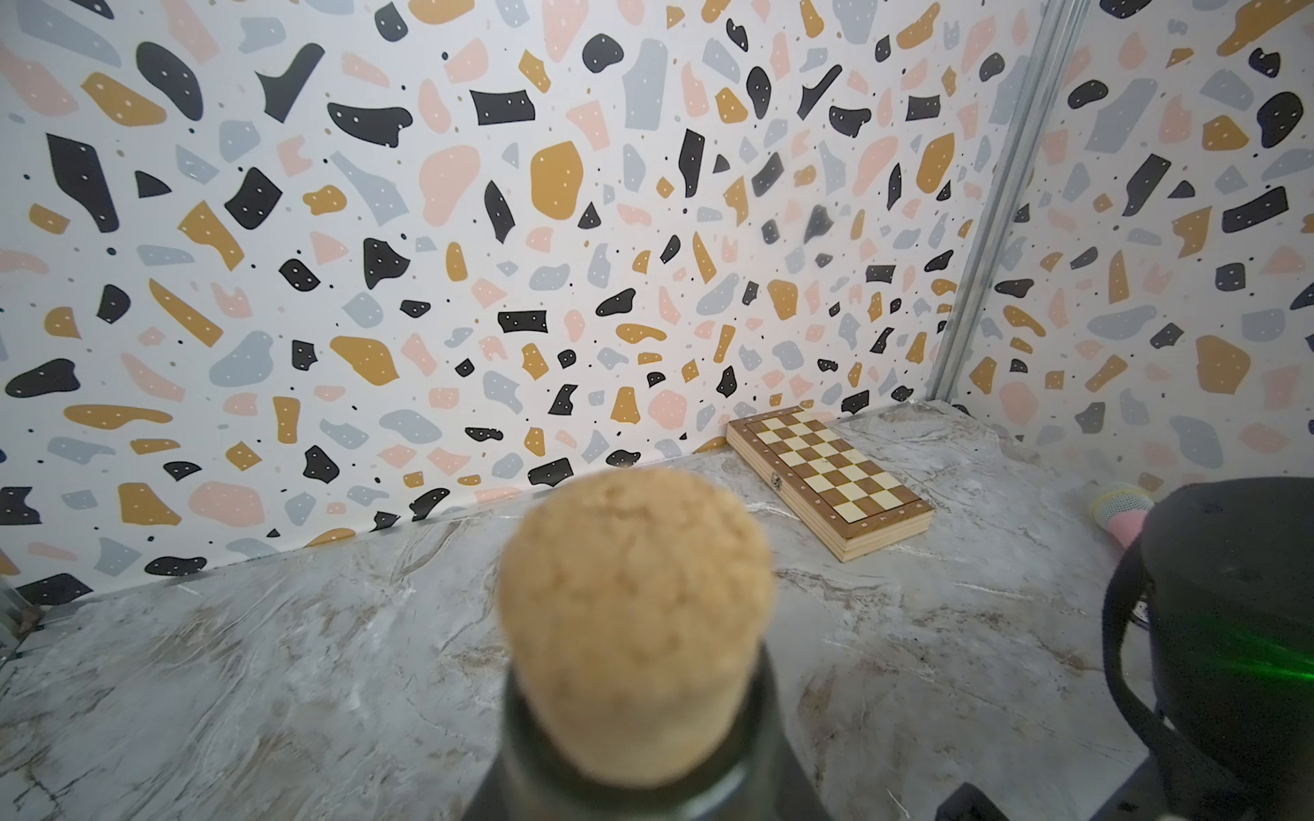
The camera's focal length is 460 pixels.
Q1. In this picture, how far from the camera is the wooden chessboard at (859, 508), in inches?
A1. 19.9

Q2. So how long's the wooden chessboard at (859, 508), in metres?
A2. 0.240

